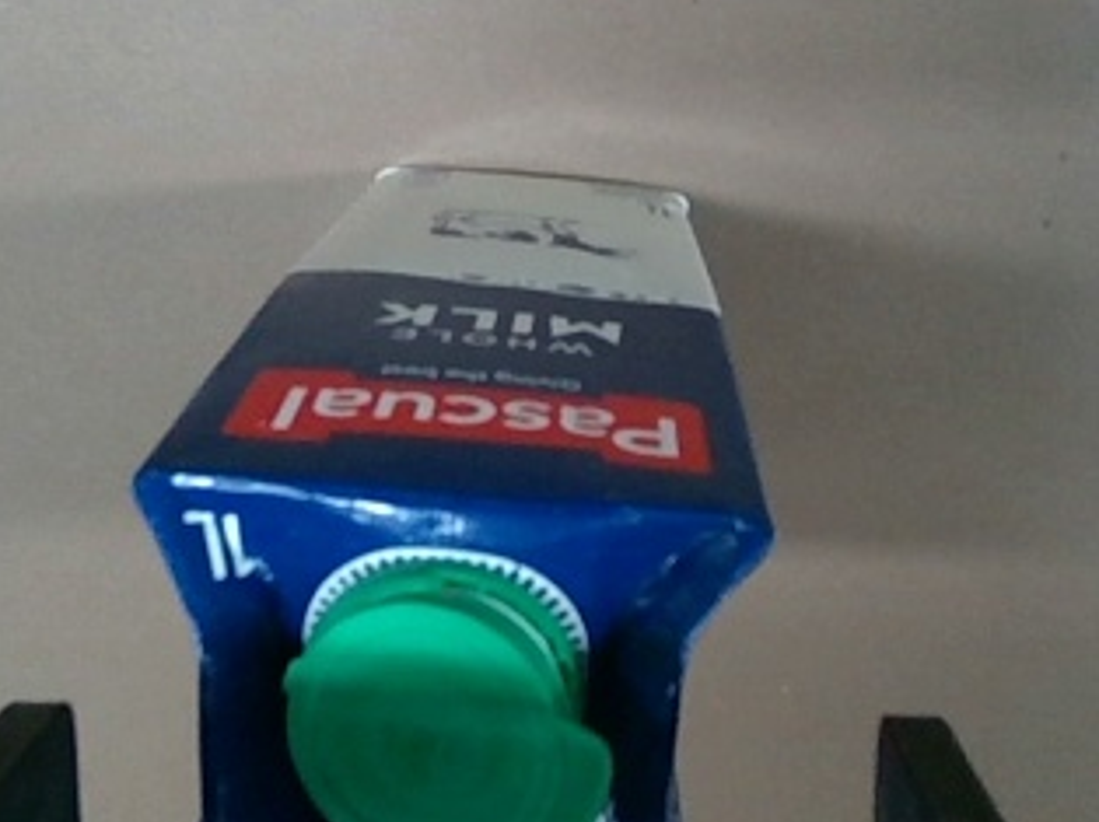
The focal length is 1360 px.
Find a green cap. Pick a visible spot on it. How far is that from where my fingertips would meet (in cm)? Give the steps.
Where the fingertips would meet: at (478, 789), depth ~ 16.4 cm
Green cap: at (439, 743), depth ~ 14.0 cm
Ahead = object depth - fingertip depth = 14.0 - 16.4 = -2.4 cm
Right of the fingertips ~ -0.3 cm
Down from the fingertips ~ -1.4 cm
Distance = sqrt(ahead**2 + right**2 + down**2) = sqrt((-2.4)**2 + (-0.3)**2 + (-1.4)**2) = 2.8 cm
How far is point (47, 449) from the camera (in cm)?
35.3
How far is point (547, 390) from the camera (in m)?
0.177
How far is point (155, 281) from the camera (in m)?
0.341
